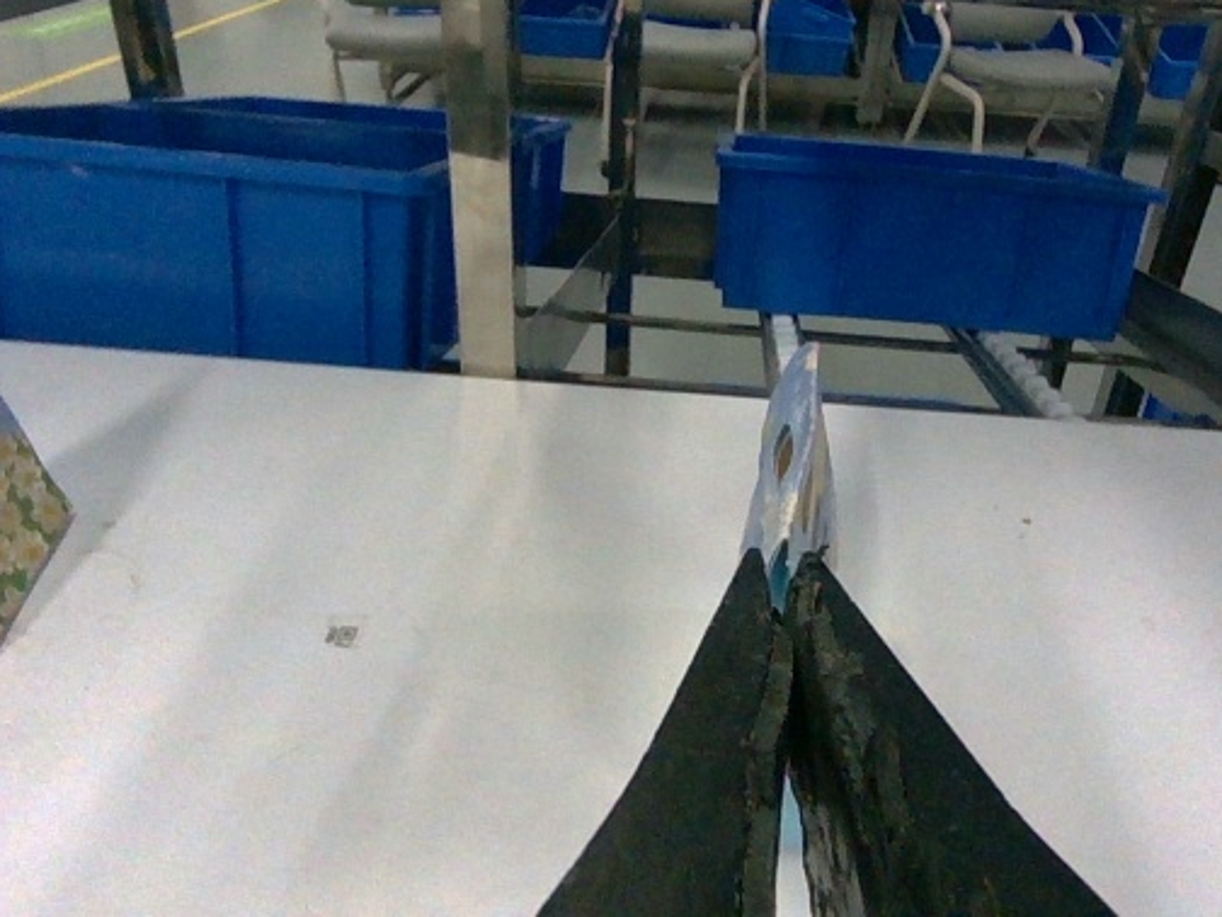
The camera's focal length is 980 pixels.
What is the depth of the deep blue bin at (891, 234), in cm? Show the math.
Physical size ~ 44.9 cm
Opposite edges: (718, 219), (1133, 255)
Size in pixels = sqrt((1133 - 718)**2 + (255 - 219)**2) = 417 px
Distance = focal length * physical size / size in pixels = 980 * 44.9 / 417 = 105.5 cm
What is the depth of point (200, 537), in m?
0.51
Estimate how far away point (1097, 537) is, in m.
0.55
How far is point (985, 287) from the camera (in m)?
1.06
